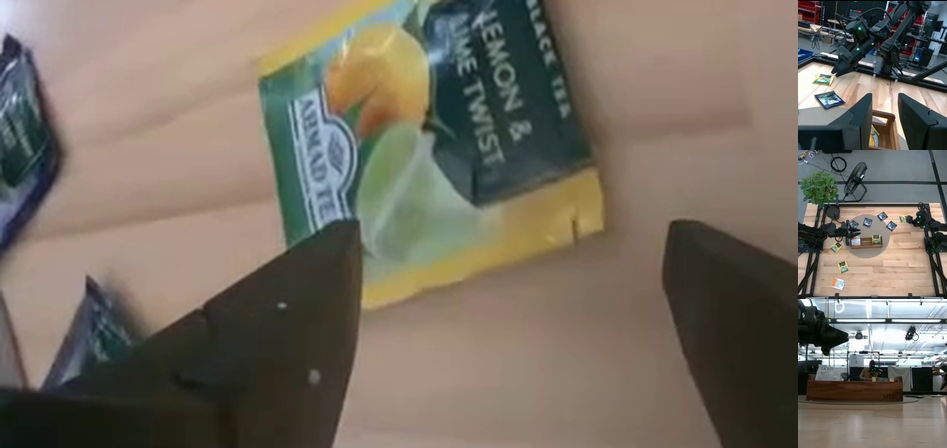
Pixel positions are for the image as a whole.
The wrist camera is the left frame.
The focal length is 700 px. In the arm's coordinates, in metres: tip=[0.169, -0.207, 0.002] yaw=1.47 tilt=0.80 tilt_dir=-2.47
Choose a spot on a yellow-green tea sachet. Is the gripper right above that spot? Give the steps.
Yellow-green tea sachet: pixel (430, 137)
Going straight down, the gripper lands at: (566, 248)
Offset right in the image ≈ -0.028 m
Offset up in the image ≈ 0.022 m
Image right, in the arm's axes = (cos(yaw), sin(yaw)) = (cos(1.47), sin(1.47)) = (0.101, 0.995)
Image up, in the arm's axes = (-sin(yaw), cos(yaw)) = (-0.995, 0.101)
Move = offset right · image right + offset up · image up = -0.028 · (0.101, 0.995) + 0.022 · (-0.995, 0.101) = (-0.025, -0.026) m
Goal = tip + move = (0.169, -0.207) + (-0.025, -0.026) = (0.144, -0.233) m
Distance to move = √((-0.025)² + (-0.026)²) = 0.036 m
Lined up (within 0.02 m)? 0.036 ≥ 0.02, so no
